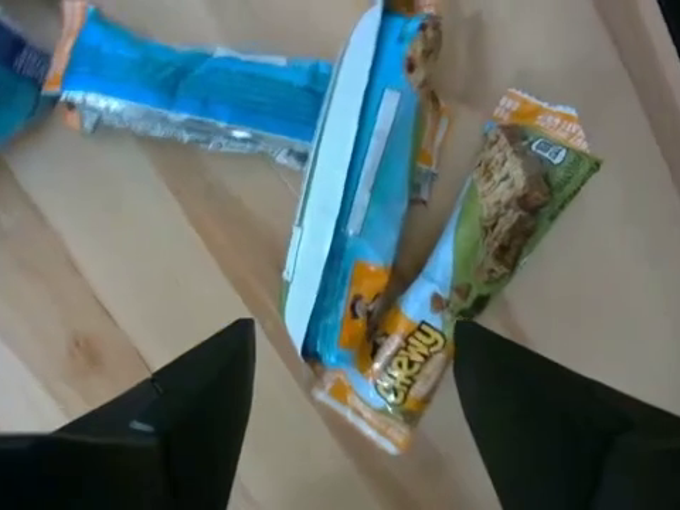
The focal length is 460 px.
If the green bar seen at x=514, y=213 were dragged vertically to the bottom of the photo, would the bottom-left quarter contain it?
no
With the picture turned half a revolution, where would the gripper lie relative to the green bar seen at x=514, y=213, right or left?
right
